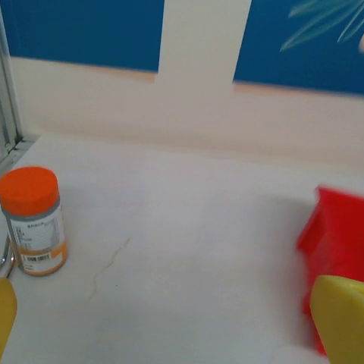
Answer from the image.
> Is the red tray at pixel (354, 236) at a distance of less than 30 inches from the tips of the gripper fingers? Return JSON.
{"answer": true}
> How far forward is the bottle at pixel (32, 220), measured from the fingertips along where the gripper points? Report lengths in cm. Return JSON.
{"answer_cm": 15.7}
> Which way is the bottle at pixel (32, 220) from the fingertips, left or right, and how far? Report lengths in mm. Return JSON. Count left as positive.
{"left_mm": 116}
